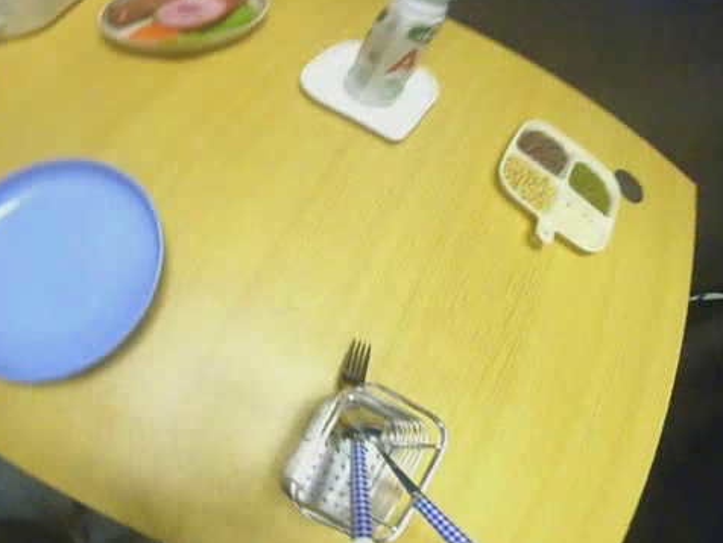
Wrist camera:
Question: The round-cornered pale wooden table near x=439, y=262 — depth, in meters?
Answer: It's roughly 0.455 meters from the lens.

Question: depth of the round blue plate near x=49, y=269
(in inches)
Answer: 13.9 inches.

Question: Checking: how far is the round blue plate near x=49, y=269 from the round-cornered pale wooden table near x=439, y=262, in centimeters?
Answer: About 33.9 centimeters.

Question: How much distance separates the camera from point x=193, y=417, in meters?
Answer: Roughly 0.346 meters.

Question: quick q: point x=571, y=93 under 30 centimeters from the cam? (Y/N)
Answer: N

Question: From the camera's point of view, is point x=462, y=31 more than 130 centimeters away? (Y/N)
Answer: N

